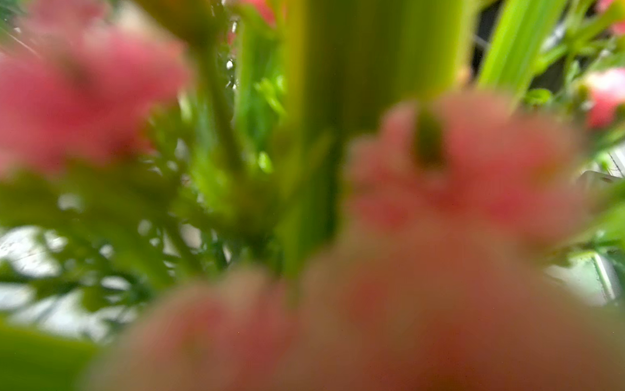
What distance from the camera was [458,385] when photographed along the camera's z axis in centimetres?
4.4

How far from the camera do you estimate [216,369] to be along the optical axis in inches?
2.24

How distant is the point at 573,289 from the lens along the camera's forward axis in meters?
0.039

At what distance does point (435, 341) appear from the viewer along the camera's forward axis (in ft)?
0.127

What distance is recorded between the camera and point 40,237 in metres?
0.081

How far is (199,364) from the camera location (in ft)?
0.196

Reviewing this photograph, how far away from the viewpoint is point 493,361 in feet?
0.125

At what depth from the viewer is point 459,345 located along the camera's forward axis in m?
0.038

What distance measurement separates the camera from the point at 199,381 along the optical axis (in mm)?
59

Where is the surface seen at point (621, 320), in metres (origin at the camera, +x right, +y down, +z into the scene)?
(0.046, 0.017, 0.038)
